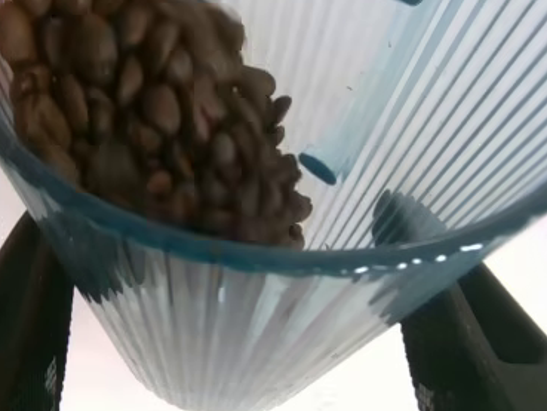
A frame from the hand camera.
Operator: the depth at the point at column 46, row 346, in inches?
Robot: 3.2 inches, roughly.
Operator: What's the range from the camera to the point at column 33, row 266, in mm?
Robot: Roughly 87 millimeters.
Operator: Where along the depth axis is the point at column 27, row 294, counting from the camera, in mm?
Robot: Approximately 81 millimeters.
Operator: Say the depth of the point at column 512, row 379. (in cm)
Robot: 8.1 centimeters.
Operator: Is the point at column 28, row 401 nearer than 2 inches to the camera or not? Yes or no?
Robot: no
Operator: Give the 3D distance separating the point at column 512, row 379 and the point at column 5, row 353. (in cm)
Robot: About 8.0 centimeters apart.
